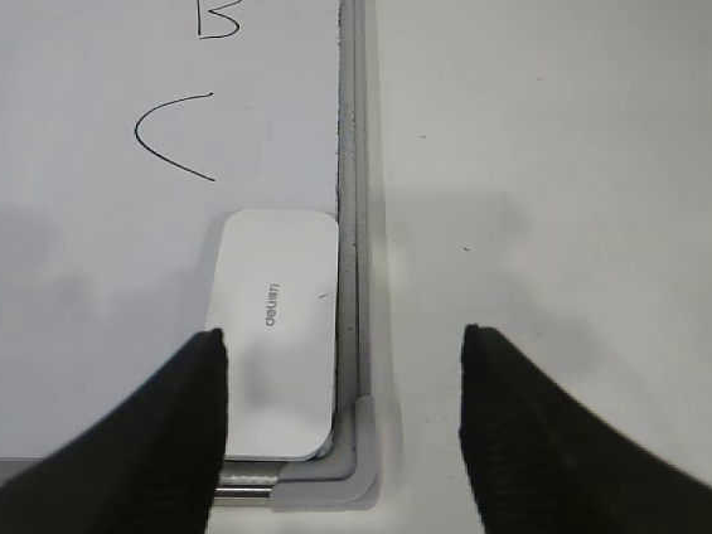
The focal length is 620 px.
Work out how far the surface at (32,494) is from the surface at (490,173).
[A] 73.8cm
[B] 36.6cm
[B] 36.6cm
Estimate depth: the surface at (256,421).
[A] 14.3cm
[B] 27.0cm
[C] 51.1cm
[B] 27.0cm
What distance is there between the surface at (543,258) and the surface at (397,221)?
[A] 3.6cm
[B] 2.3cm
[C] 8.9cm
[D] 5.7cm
[C] 8.9cm
